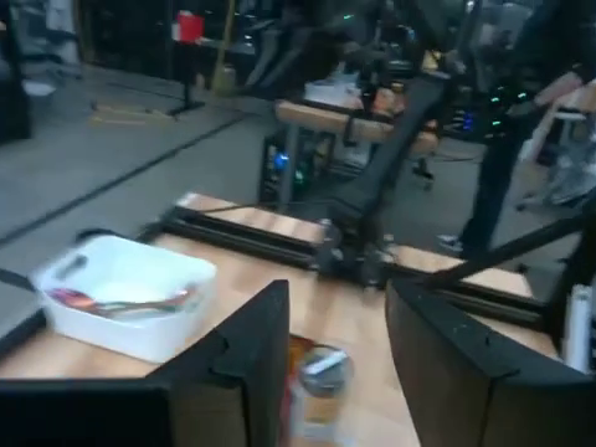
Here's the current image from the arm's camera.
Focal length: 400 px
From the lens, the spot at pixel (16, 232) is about 2.24 metres away.
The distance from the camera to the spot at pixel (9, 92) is 3.24 metres.
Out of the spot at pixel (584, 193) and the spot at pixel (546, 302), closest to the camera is the spot at pixel (546, 302).
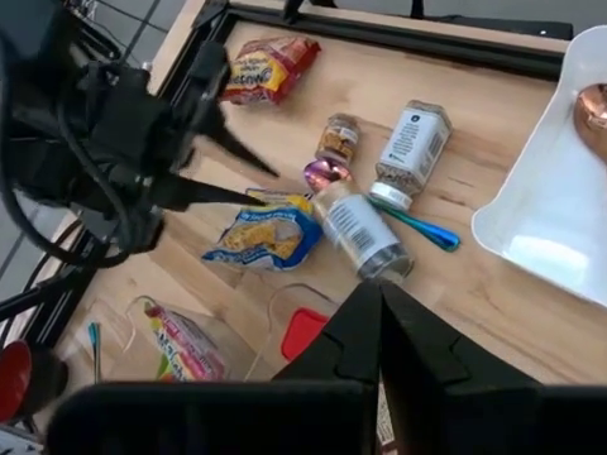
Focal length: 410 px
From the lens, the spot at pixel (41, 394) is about 0.62 metres away.
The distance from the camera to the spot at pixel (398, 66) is 0.49 metres.
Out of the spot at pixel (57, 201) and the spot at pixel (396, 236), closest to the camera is the spot at pixel (396, 236).
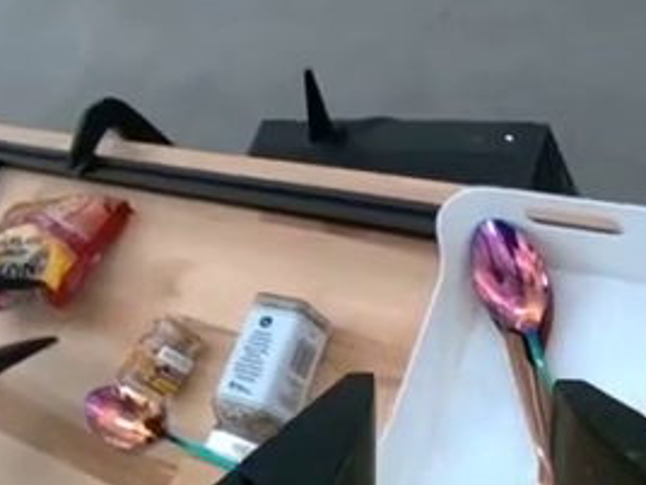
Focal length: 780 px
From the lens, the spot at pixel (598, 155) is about 1.50 metres away.
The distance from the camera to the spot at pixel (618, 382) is 0.42 metres.
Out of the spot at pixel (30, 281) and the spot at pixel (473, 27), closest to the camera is the spot at pixel (30, 281).
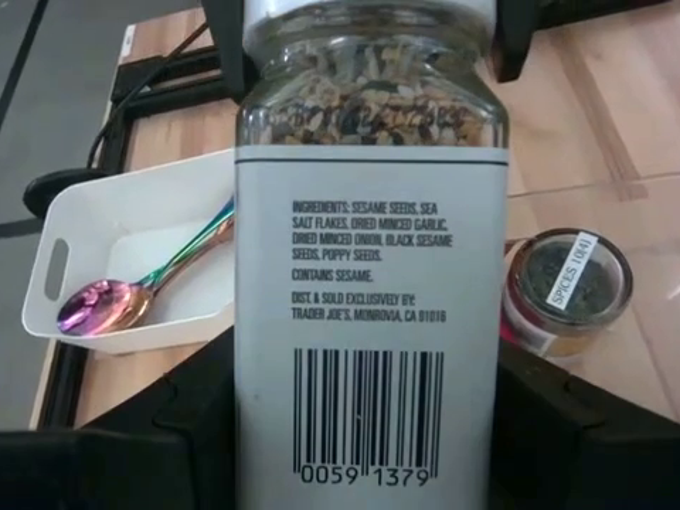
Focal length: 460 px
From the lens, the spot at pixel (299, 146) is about 0.07 metres away.
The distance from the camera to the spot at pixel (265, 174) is 0.07 metres.
